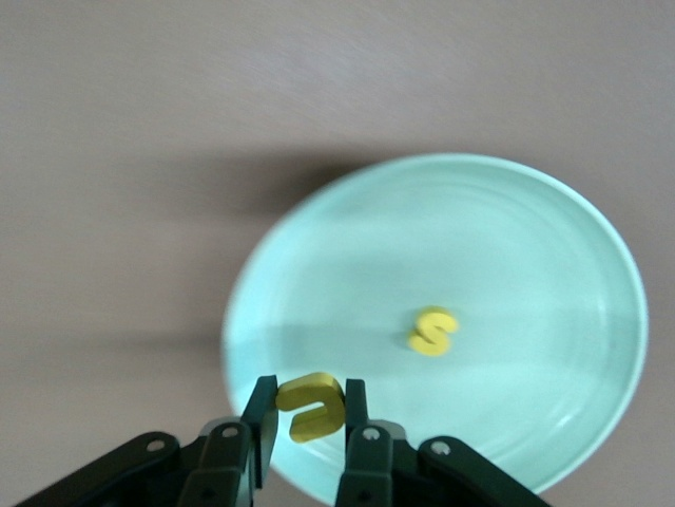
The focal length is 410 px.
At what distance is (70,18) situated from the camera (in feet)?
0.57

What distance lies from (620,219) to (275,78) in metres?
0.18

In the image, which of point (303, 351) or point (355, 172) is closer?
point (355, 172)

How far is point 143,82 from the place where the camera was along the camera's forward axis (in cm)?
18.2

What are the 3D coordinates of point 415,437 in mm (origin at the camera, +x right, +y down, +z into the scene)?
(42, 103, 230)

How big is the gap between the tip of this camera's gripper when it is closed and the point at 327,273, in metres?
0.06

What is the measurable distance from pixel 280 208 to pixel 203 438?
109mm

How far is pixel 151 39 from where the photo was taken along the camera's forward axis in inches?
6.96

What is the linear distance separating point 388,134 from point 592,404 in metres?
0.17

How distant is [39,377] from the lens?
22.7cm

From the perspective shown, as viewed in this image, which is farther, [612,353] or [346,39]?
[612,353]

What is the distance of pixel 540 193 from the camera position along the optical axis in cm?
17.8

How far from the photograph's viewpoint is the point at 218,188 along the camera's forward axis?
7.68 inches

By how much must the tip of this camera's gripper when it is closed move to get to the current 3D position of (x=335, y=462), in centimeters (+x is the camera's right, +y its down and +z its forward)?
(0.8, 5.7, 6.5)

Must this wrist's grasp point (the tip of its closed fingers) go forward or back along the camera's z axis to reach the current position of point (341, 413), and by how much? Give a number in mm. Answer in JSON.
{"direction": "back", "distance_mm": 20}

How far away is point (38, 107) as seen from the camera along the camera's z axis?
18.5 centimetres

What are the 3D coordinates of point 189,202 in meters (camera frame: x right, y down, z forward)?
(-0.073, -0.026, 0.197)

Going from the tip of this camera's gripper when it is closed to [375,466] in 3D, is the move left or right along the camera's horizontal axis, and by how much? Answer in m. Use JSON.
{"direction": "right", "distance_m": 0.020}

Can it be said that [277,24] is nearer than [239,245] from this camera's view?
Yes

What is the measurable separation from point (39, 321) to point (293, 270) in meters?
0.14

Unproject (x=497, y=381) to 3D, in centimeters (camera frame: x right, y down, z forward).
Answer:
(8.5, 6.8, 21.9)

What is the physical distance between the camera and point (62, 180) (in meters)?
0.20

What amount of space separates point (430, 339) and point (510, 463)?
0.09 metres

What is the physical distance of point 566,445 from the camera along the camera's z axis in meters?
0.21

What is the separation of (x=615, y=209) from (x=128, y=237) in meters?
0.24
